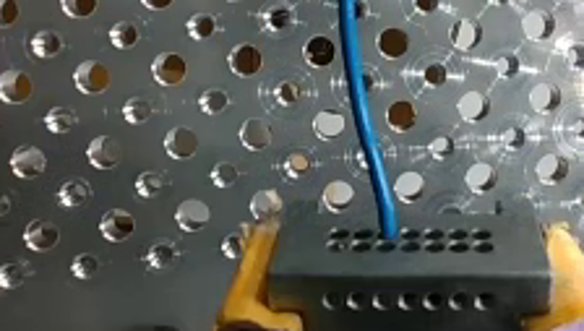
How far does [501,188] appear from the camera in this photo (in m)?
0.213

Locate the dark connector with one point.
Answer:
[408, 256]

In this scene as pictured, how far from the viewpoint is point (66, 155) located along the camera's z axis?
8.62 inches

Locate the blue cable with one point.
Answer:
(350, 32)

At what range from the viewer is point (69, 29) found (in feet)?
0.703

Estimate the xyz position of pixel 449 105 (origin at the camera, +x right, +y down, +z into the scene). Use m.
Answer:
(0.043, -0.016, 0.211)

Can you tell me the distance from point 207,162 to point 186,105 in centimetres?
1.6

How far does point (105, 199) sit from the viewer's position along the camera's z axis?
0.220 metres

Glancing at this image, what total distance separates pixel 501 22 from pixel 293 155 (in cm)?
6.7

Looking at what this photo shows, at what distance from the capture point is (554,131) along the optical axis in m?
0.210

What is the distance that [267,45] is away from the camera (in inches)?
8.33

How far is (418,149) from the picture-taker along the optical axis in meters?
0.213

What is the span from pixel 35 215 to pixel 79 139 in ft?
0.078

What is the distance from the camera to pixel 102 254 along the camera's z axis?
0.222 metres

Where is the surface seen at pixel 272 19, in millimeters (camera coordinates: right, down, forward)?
(-5, -39, 213)

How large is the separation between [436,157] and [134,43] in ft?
0.283
